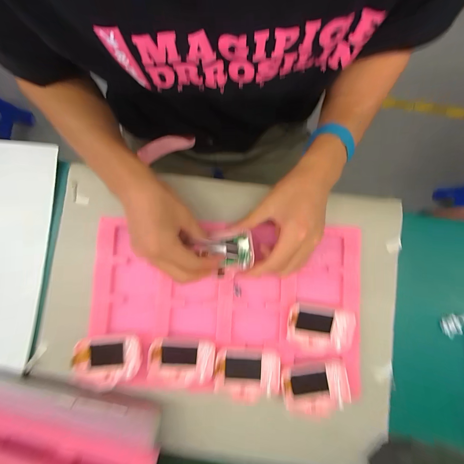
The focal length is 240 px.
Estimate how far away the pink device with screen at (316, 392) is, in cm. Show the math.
Opposite edges: (282, 388), (349, 388)
True size: about 8.8 cm
Apparent size = 349 - 282 = 67 px
Distance = focal length * true size / apparent size = 240 * 8.8 / 67 = 31.5 cm
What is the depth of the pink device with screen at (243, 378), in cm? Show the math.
Opposite edges: (214, 375), (280, 375)
True size: about 8.6 cm
Apparent size = 280 - 214 = 66 px
Distance = focal length * true size / apparent size = 240 * 8.6 / 66 = 31.3 cm
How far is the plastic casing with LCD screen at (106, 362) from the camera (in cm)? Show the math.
Opposite edges: (71, 362), (141, 362)
True size: about 9.4 cm
Apparent size = 141 - 71 = 70 px
Distance = focal length * true size / apparent size = 240 * 9.4 / 70 = 32.2 cm
